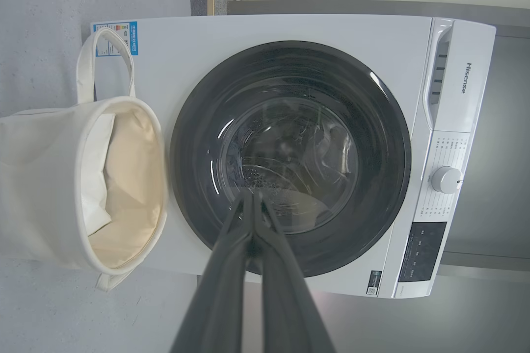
Operator: Not the length, the width: how wide is the round knob located at (x=445, y=178)? (in cm)
Robot: 4.9cm
Operator: Can you tell how far the round knob located at (x=445, y=178) is from the camera? (in cm)
Robot: 46.1cm
